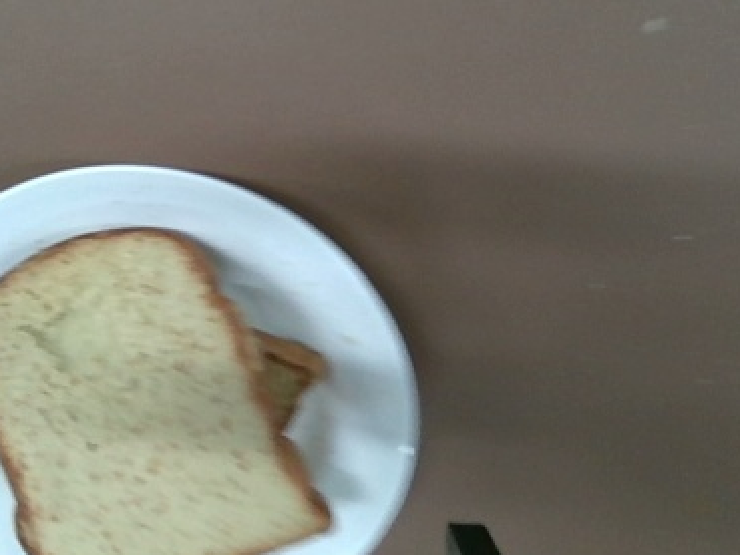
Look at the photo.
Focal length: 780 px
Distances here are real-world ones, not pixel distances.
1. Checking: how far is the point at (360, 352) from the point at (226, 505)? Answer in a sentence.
The point at (226, 505) lies at a distance from the point at (360, 352) of about 3.2 inches.
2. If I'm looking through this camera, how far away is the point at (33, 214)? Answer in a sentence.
The point at (33, 214) has a depth from the camera of 11.3 inches.
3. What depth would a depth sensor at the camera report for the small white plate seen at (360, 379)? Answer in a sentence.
In camera coordinates, the small white plate seen at (360, 379) has a depth of 12.8 inches.
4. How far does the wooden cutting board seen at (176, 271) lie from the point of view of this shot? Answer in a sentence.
The camera can't see the wooden cutting board from here.
